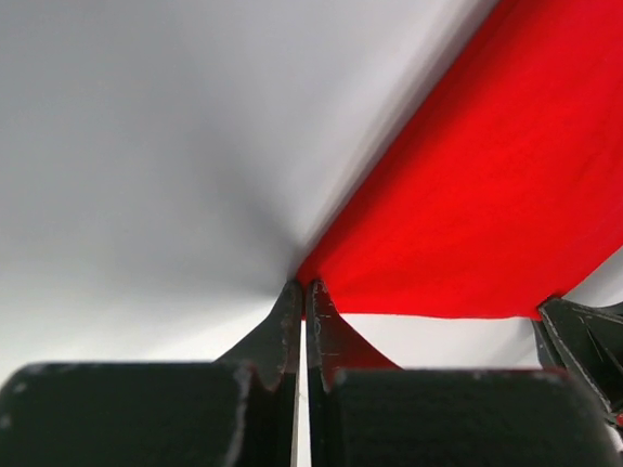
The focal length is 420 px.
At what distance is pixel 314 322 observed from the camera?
0.10 metres

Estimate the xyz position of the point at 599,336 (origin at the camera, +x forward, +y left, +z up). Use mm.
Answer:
(277, -190, -68)

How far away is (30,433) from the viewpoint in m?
0.03

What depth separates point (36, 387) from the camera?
33 millimetres

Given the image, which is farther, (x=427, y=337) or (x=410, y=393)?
(x=427, y=337)

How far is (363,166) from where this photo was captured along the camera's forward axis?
0.13 m

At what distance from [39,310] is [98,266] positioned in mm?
19

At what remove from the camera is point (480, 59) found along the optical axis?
0.12 metres

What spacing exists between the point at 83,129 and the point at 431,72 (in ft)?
0.29

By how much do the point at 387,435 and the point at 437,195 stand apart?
0.428ft

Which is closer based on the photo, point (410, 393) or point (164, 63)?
point (410, 393)

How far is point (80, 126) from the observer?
83 mm

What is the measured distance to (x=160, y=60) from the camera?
82 millimetres

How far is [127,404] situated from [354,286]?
0.14 meters

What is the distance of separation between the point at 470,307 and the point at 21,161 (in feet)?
0.72

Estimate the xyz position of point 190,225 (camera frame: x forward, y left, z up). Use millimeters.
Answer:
(112, 32, 2)

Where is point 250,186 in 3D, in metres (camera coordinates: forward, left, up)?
(0.114, 0.016, 0.012)

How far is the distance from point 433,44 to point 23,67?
0.09 m

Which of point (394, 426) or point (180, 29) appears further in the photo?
point (180, 29)

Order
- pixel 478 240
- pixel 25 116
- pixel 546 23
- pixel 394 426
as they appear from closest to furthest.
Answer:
pixel 394 426 → pixel 25 116 → pixel 546 23 → pixel 478 240

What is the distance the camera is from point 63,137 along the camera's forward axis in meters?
0.08

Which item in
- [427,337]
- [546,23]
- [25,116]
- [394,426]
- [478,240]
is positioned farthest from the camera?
[427,337]

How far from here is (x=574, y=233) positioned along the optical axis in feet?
0.76
